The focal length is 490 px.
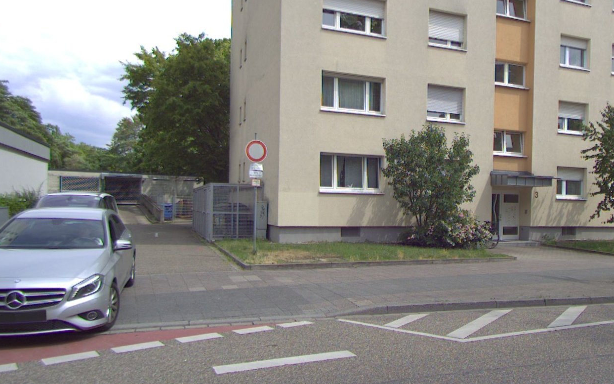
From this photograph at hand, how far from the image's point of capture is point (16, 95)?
6417 cm

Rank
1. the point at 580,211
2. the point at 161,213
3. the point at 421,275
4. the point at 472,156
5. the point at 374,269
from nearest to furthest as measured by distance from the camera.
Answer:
the point at 421,275, the point at 374,269, the point at 472,156, the point at 580,211, the point at 161,213

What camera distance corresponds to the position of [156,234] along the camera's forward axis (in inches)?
831

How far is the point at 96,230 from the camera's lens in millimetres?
8140

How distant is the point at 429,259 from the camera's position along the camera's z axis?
1275 cm

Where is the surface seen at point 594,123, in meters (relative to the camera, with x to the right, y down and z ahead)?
(12.94, -2.99, 20.84)

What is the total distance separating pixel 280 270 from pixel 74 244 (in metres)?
4.72

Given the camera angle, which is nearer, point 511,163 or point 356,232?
point 356,232

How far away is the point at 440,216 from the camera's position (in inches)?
625

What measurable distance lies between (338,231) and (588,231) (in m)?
12.0

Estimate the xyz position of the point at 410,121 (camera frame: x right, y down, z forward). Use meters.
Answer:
(3.91, -2.57, 18.17)

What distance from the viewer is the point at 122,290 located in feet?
27.6

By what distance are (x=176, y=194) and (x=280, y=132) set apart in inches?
1156

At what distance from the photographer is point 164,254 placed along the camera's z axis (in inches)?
520

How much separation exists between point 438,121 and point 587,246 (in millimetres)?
7081

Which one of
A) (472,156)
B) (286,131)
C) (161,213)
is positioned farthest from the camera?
(161,213)

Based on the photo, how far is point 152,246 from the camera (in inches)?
598

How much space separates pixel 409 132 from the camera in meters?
15.9

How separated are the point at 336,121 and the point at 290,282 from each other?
9212 mm

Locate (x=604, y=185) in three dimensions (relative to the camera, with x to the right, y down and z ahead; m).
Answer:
(11.64, -0.28, 18.05)

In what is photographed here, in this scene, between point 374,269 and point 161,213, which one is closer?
point 374,269

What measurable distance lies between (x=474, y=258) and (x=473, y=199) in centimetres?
641

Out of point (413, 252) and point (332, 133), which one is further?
point (332, 133)
